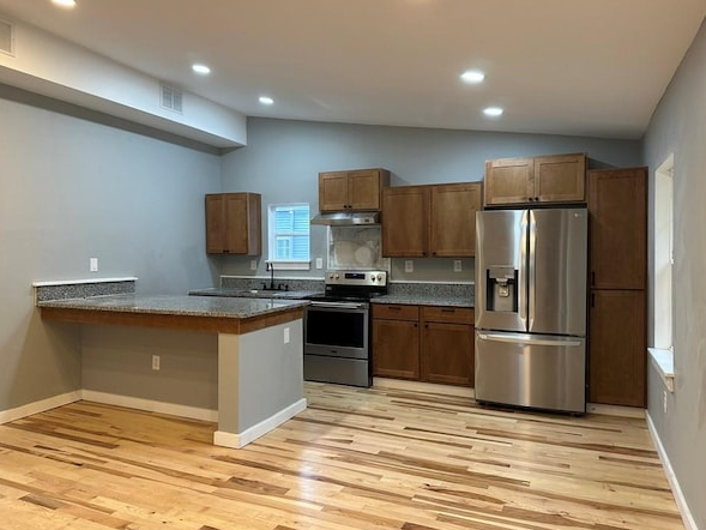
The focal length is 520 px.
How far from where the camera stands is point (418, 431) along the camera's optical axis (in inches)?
157

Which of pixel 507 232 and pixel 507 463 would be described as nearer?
pixel 507 463

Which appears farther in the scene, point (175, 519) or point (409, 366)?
point (409, 366)

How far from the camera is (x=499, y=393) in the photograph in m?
4.53

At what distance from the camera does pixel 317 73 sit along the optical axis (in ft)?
13.0

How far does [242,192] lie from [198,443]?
3424 mm

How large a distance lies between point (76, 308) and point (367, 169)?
3121 millimetres

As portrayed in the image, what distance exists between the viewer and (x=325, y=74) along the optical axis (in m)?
3.97

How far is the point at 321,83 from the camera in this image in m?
4.23

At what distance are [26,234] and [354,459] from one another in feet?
10.2

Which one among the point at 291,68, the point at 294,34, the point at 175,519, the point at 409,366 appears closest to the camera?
the point at 175,519

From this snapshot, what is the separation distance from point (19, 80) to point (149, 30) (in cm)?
121

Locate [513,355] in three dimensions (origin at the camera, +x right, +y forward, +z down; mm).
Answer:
(1366, 4463, 769)

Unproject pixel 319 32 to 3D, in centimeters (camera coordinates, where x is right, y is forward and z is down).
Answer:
(-20, 308, -139)

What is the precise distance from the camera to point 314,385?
5.28m

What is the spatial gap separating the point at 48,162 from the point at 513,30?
3756mm

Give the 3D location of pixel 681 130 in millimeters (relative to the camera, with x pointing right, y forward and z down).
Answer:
(1758, 2813, -723)

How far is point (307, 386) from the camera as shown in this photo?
17.2ft

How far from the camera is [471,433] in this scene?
13.0ft

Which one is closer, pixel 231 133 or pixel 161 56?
pixel 161 56

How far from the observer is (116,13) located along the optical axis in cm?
326

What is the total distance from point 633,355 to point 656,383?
0.62m

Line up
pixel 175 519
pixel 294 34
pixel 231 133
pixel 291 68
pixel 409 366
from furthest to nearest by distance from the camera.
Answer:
pixel 231 133 → pixel 409 366 → pixel 291 68 → pixel 294 34 → pixel 175 519
